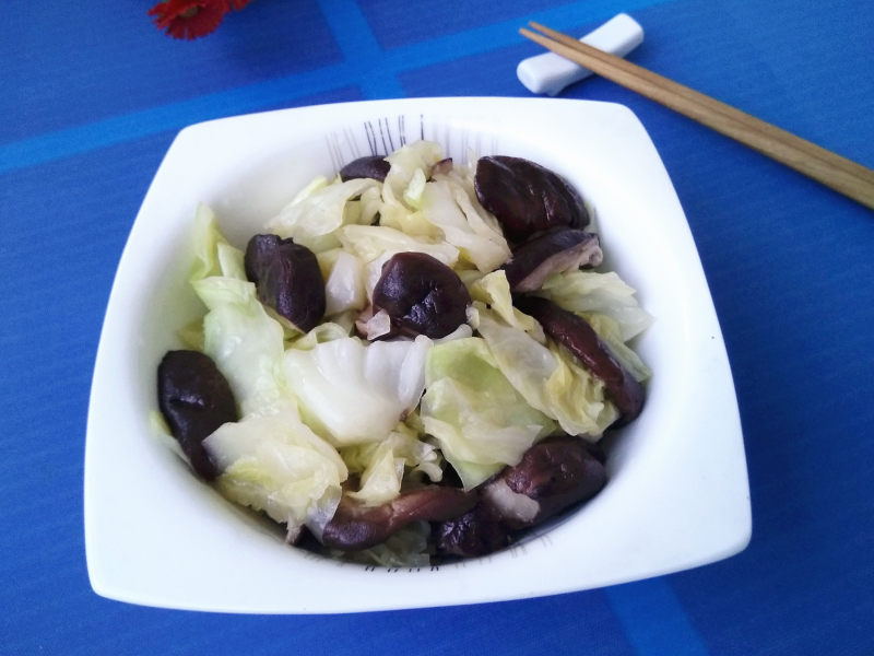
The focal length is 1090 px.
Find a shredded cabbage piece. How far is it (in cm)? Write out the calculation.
Location: (476, 411)
Opposite edges: (440, 343), (505, 465)
Size in pixels = √((505 - 440)² + (465 - 343)²) = 138 px
Actual size ≈ 4.1 cm
Depth = focal length · actual size / size in pixels = 1090 · 4.1 / 138 = 32.4 cm
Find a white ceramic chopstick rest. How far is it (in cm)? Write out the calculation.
Location: (571, 72)
Opposite edges: (524, 84), (640, 26)
Size in pixels = √((640 - 524)² + (84 - 26)²) = 130 px
Actual size ≈ 5.6 cm
Depth = focal length · actual size / size in pixels = 1090 · 5.6 / 130 = 47.0 cm
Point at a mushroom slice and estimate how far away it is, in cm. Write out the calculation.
Location: (392, 516)
Opposite edges: (321, 536), (475, 494)
Size in pixels = √((475 - 321)² + (536 - 494)²) = 160 px
Actual size ≈ 4.6 cm
Depth = focal length · actual size / size in pixels = 1090 · 4.6 / 160 = 31.3 cm
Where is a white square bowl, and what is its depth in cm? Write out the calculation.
Location: (581, 551)
Opposite edges: (90, 409), (723, 349)
Size in pixels = √((723 - 90)² + (409 - 349)²) = 636 px
Actual size ≈ 18.8 cm
Depth = focal length · actual size / size in pixels = 1090 · 18.8 / 636 = 32.2 cm
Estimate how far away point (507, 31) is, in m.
0.497
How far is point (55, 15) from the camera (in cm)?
51.4
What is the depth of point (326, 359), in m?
0.326
